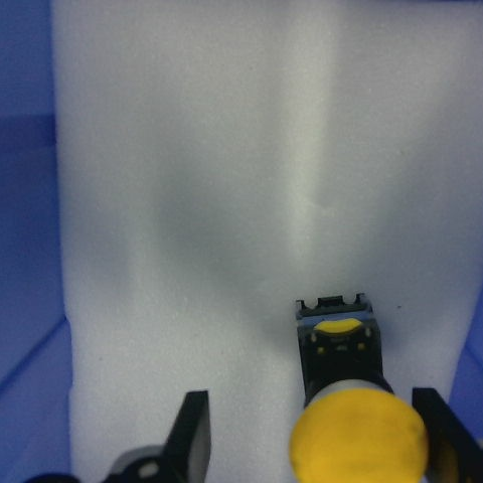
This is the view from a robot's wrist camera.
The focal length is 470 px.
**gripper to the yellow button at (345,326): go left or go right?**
Horizontally, the yellow button at (345,326) is offset from the gripper to the right.

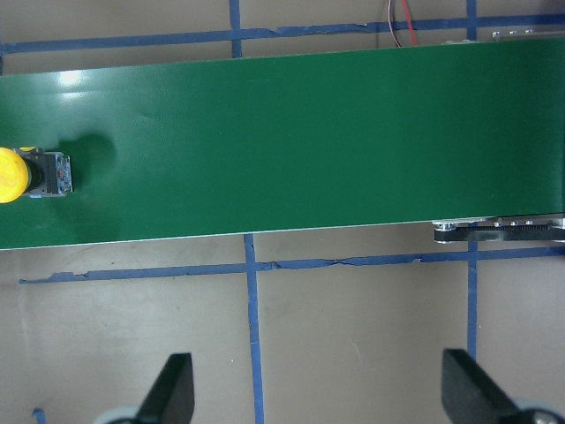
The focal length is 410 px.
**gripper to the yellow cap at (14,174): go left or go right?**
Horizontally, the yellow cap at (14,174) is offset from the gripper to the left.

